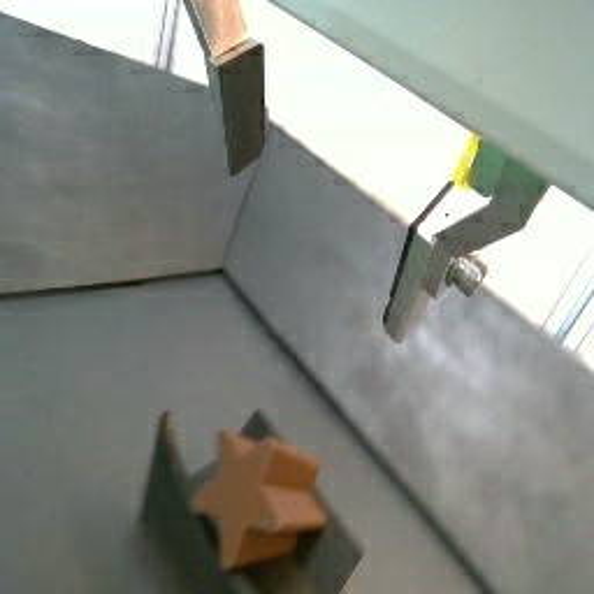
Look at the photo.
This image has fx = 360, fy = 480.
Question: What is the true 3D distance from the spot at pixel (319,203) to the spot at pixel (488,302)? Reply in plain English.
Answer: In the real scene, the spot at pixel (319,203) and the spot at pixel (488,302) are separated by 241 millimetres, point to point.

Question: How far is the spot at pixel (319,203) from me, looking through this camera? Reply in plain English.
Answer: The range from the camera to the spot at pixel (319,203) is 525 millimetres.

Question: What is the depth separation between the spot at pixel (488,302) and the spot at pixel (254,186), the farther of the two? Reply in plain English.
Answer: Along the viewing axis, the spot at pixel (254,186) lies beyond the spot at pixel (488,302) by 140 millimetres.

Question: Distance of the spot at pixel (179,163) from the lens? Reply in plain English.
Answer: Along the camera's viewing axis, the spot at pixel (179,163) is 476 millimetres out.

